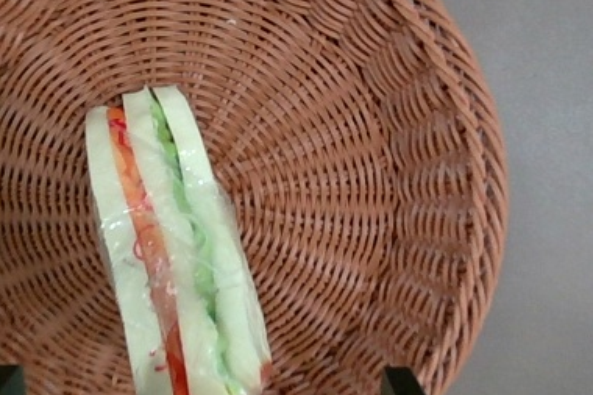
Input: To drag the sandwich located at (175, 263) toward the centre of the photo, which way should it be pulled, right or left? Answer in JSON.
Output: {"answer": "right"}
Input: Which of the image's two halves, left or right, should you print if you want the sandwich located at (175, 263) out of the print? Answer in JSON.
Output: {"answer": "right"}
